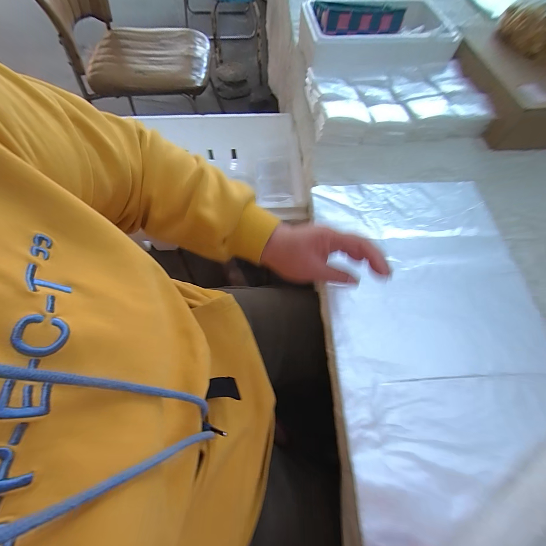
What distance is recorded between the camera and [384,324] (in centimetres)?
36.6

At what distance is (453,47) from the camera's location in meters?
0.55

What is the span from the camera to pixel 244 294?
19.25 inches

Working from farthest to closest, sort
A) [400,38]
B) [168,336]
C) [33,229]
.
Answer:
[400,38] > [168,336] > [33,229]

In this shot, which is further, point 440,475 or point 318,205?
point 318,205

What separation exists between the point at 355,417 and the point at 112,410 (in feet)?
0.86

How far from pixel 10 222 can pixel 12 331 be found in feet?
0.21

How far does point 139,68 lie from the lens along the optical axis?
0.95 metres

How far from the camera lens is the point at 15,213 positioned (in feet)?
0.50

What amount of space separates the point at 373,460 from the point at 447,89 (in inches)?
26.45

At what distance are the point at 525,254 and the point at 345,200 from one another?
11.55 inches

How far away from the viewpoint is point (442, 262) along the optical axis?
0.40 metres

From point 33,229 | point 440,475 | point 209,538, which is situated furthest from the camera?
point 440,475

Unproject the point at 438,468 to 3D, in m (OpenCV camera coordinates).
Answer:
(0.183, 0.217, 0.290)

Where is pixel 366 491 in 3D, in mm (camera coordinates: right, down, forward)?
(100, 233, 278)

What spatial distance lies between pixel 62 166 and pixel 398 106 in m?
0.56

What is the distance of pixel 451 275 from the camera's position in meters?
0.39

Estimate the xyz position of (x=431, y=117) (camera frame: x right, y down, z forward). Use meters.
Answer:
(0.293, -0.288, 0.483)

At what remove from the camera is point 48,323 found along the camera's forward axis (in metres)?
0.14

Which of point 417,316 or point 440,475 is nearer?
point 440,475

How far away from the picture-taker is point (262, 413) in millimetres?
333

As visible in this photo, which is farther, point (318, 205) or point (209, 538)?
point (318, 205)

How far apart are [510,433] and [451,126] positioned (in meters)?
0.51
